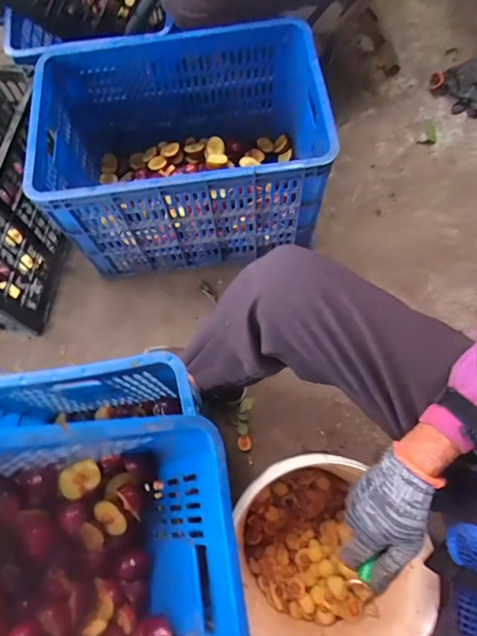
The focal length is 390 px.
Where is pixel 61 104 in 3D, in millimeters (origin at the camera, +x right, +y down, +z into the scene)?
(-390, -471, 861)

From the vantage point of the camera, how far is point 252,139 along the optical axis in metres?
1.060

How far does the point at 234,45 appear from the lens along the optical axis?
2.668 ft

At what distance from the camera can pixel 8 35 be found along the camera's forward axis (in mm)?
850

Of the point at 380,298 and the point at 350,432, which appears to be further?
the point at 350,432

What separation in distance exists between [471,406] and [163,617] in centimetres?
43.8

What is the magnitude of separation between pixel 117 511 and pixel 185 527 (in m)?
0.102

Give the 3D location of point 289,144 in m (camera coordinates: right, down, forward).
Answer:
(0.131, -0.446, 1.011)

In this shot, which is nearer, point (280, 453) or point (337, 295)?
point (337, 295)

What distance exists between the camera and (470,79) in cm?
105.3

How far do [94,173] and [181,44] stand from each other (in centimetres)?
35.7

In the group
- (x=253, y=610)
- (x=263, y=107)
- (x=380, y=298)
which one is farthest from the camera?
(x=263, y=107)

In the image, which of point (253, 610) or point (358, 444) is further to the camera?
point (358, 444)

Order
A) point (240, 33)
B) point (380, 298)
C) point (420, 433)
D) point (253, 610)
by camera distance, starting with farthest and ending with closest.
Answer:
point (240, 33), point (253, 610), point (380, 298), point (420, 433)

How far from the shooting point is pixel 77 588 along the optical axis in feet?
1.587

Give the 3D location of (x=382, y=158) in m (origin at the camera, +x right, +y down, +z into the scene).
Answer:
(0.356, -0.397, 0.976)

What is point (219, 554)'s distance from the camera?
1.394ft

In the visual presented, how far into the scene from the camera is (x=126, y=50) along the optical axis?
0.780 m

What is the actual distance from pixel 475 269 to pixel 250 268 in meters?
0.697

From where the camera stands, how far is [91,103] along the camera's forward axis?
0.903 m

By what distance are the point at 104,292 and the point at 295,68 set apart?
0.637 m

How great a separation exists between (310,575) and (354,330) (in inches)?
17.84

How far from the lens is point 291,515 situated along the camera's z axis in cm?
67.1
